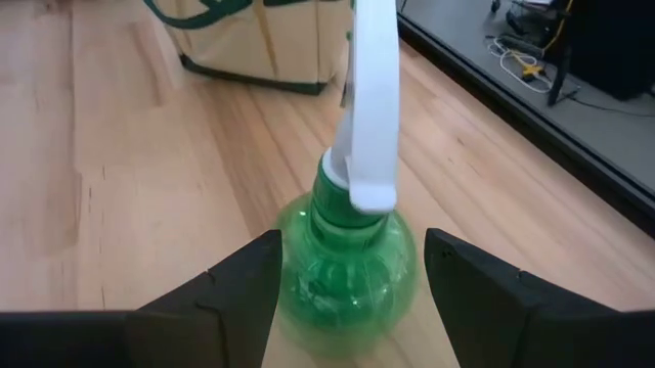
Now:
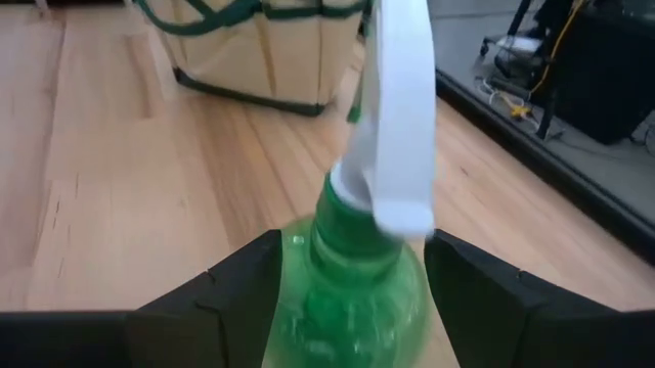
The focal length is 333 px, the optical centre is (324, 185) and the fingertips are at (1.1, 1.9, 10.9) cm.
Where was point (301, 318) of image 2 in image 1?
[307, 279]
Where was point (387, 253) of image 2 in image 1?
[373, 222]
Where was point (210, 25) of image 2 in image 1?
[213, 15]
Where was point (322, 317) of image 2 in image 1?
[325, 277]
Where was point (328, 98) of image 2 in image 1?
[328, 76]
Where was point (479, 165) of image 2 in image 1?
[475, 135]
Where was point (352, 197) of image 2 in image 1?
[340, 179]
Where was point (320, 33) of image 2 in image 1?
[317, 15]
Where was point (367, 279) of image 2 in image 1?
[359, 245]
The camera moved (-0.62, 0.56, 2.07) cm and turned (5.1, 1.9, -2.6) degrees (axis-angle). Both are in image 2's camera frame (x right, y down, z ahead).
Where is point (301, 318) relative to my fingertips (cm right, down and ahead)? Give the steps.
Match in image 1: (307, 279)
Lens distortion: small
Without the rotation = (307, 279) rotated by (-5.1, -1.9, 2.6) degrees = (290, 311)
Disparity in x = 290 - 301 = -11 px
Pixels from centre = 290 - 324 = -34 px
Depth = (focal length * move right - pixels from centre * move ahead) / disparity = (333 * (-0.62) - (-34) * 2.07) / (-11) = (-206.46 - (-70.38)) / (-11) = -136.08 / (-11) = 12.4 cm
Right of the camera = (x - centre x) * depth / focal length = (301 - 324) * 12.4 / 333 = -0.9 cm
Down from the camera = (y - centre y) * depth / focal length = (318 - 185) * 12.4 / 333 = 5.0 cm
From the fingertips = (right, down, depth) - fingertips = (-0.9, 5.0, 12.4) - (1.1, 1.9, 10.9) = (-2.0, 3.1, 1.5) cm
Between the fingers? no
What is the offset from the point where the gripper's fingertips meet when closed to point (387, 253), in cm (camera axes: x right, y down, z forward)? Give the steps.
Match in image 1: (373, 222)
Lens distortion: small
Without the rotation = (373, 222) rotated by (-5.1, -1.9, 2.6) degrees = (360, 254)
Disparity in x = 360 - 387 = -27 px
Pixels from centre = 360 - 324 = 36 px
Depth = (focal length * move right - pixels from centre * move ahead) / disparity = (333 * (-0.62) - 36 * 2.07) / (-27) = (-206.46 - 74.52) / (-27) = -280.98 / (-27) = 10.4 cm
Right of the camera = (x - centre x) * depth / focal length = (387 - 324) * 10.4 / 333 = 2.0 cm
Down from the camera = (y - centre y) * depth / focal length = (253 - 185) * 10.4 / 333 = 2.1 cm
From the fingertips = (right, down, depth) - fingertips = (2.0, 2.1, 10.4) - (1.1, 1.9, 10.9) = (0.9, 0.2, -0.5) cm
Between the fingers? yes
